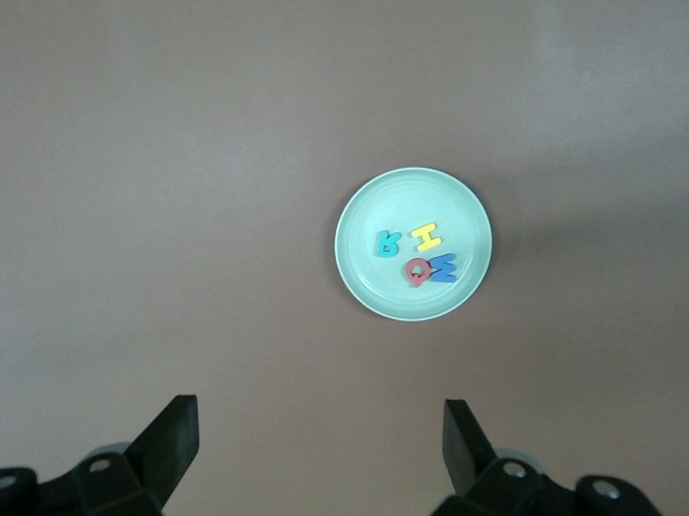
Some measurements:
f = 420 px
Estimate the distance between the camera and the spot at pixel column 539, row 385.
1. 97 centimeters 2. 59 centimeters 3. 160 centimeters 4. 263 centimeters
=> 2
Please estimate how far the spot at pixel column 301, row 54 lies from the spot at pixel column 156, row 375.
1. 49 centimeters 2. 26 centimeters 3. 14 centimeters
=> 1
Depth of the spot at pixel column 301, row 54 from the viewer?
1. 52 centimeters 2. 30 centimeters 3. 18 centimeters
=> 1
does the spot at pixel column 156, row 375 sit closer to the lens than the spot at pixel column 64, row 66 does
1. Yes 2. No
=> 2
Tell me if the spot at pixel column 483, row 41 is farther away than the spot at pixel column 590, row 380.
1. No 2. Yes
=> 1
